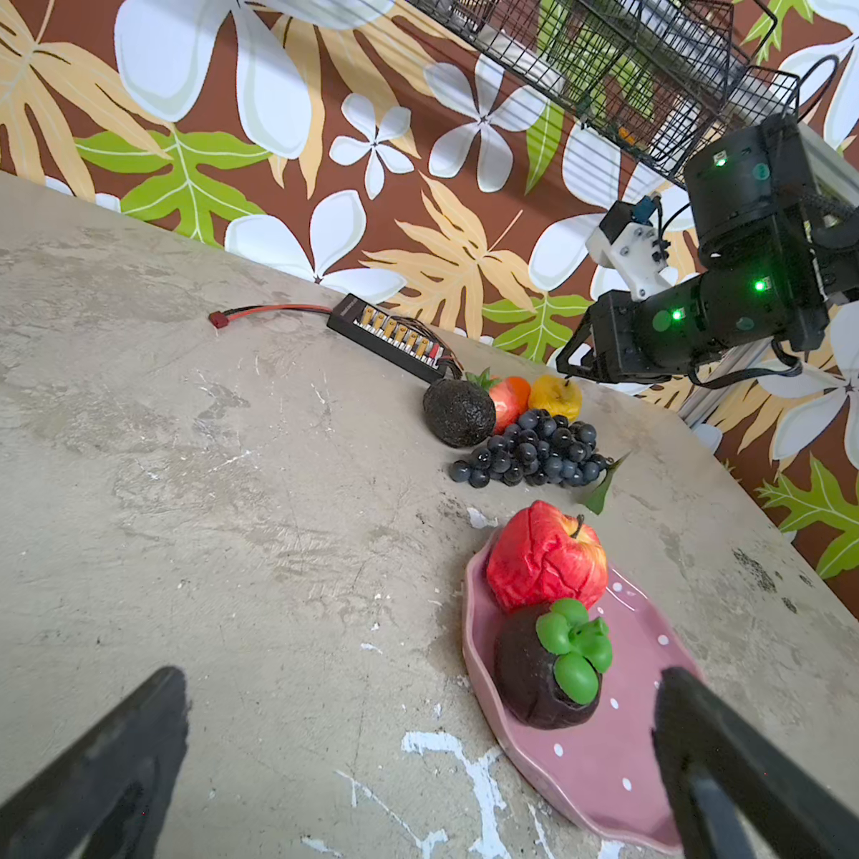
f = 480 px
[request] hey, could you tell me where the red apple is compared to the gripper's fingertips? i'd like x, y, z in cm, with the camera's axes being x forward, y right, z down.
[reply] (19.9, 7.7, 3.0)
